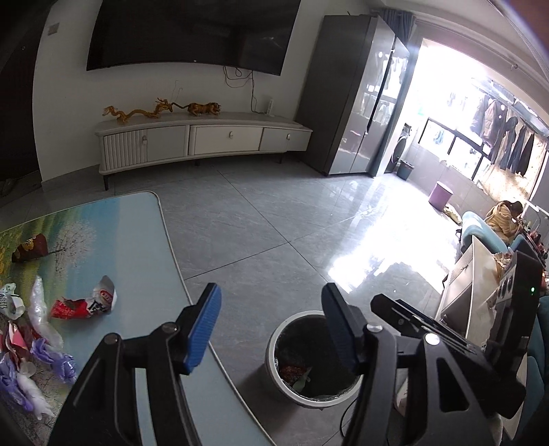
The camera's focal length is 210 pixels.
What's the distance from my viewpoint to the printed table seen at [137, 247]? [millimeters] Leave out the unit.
285
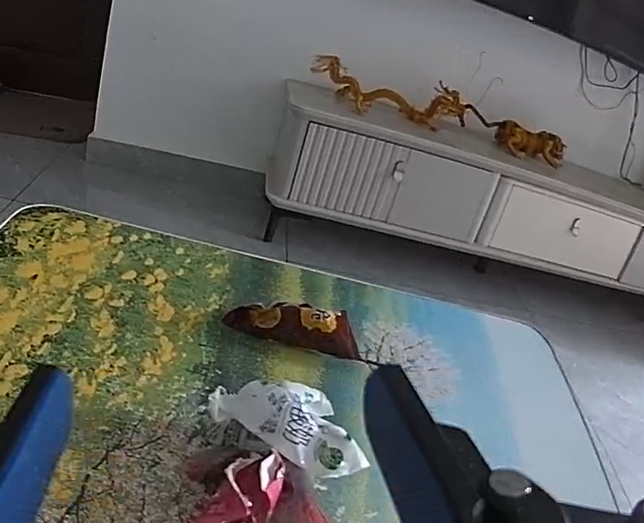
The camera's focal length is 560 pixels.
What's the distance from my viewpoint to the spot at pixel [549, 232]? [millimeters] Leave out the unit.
1682
